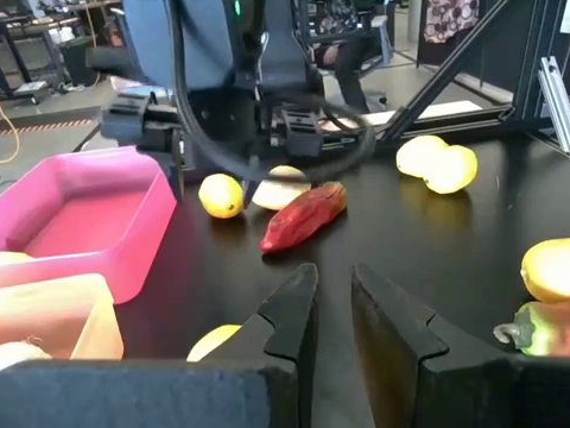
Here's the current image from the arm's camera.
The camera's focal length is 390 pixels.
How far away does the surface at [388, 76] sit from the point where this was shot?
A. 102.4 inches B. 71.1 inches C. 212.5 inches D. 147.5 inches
D.
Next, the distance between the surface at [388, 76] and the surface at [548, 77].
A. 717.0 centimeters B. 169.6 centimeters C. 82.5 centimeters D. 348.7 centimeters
D.
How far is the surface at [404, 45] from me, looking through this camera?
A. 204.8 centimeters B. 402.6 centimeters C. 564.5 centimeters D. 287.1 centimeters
B.
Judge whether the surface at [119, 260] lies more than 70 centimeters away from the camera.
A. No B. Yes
A.
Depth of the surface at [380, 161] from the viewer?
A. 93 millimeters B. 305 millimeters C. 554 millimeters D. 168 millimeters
C.
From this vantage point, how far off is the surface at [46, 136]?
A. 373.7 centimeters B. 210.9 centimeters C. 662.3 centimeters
A.
